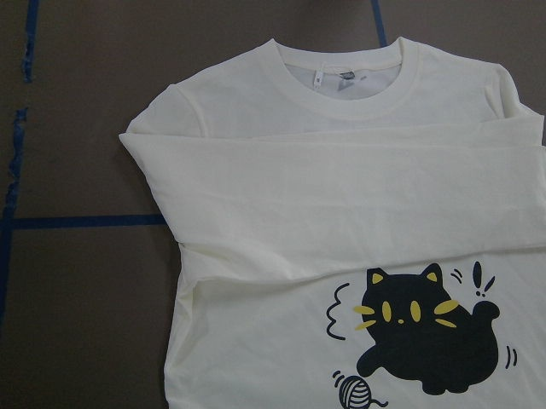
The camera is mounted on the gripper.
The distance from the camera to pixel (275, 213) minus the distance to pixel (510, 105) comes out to -11.1 centimetres.
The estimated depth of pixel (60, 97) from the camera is 39.0 centimetres.
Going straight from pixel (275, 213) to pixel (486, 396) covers 26.7 centimetres.
